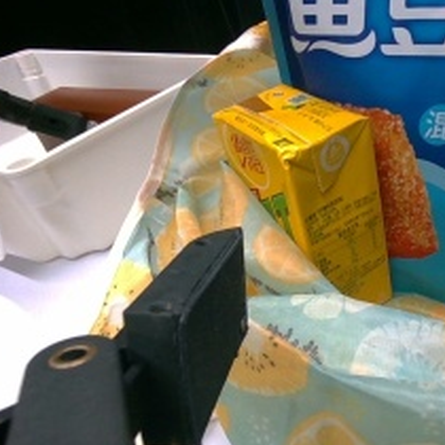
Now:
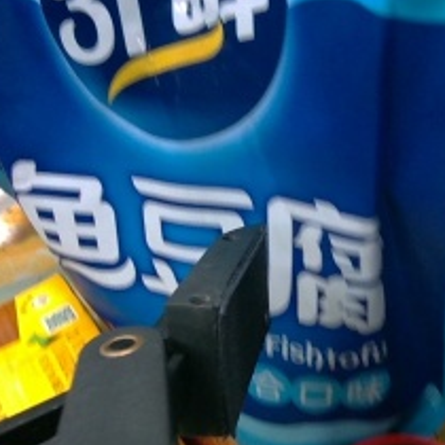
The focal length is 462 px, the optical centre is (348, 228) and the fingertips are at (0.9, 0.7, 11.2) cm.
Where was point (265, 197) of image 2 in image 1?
out of view
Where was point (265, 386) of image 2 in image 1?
out of view
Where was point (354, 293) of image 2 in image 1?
out of view
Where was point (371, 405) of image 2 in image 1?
out of view
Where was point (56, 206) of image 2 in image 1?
out of view
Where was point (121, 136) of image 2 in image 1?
out of view
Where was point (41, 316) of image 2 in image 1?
[284, 99]
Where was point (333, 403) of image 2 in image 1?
out of view
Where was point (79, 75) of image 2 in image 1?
out of view
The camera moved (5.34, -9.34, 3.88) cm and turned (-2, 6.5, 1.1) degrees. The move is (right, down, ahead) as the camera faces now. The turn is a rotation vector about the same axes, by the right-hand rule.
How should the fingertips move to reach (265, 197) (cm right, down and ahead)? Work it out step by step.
In image 1: out of view, so can't triangulate
Estimated depth ≈ 11.8 cm
Right of the camera = (x − centre x) × depth ÷ focal length = (265 − 348) × 11.8 ÷ 462 = -2.1 cm
Down from the camera = (y − centre y) × depth ÷ focal length = (197 − 228) × 11.8 ÷ 462 = -0.8 cm
Offset = (right, down, depth) − fingertips = (-2.1, -0.8, 11.8) − (0.9, 0.7, 11.2) = (-3.0, -1.5, 0.6) cm
Between the fingers? maybe
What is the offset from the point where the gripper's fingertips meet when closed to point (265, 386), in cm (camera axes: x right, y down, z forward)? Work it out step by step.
In image 1: out of view, so can't triangulate
Estimated depth ≈ 14.2 cm
Right of the camera = (x − centre x) × depth ÷ focal length = (265 − 348) × 14.2 ÷ 462 = -2.6 cm
Down from the camera = (y − centre y) × depth ÷ focal length = (386 − 228) × 14.2 ÷ 462 = 4.9 cm
Offset = (right, down, depth) − fingertips = (-2.6, 4.9, 14.2) − (0.9, 0.7, 11.2) = (-3.5, 4.2, 3.0) cm
Between the fingers? no
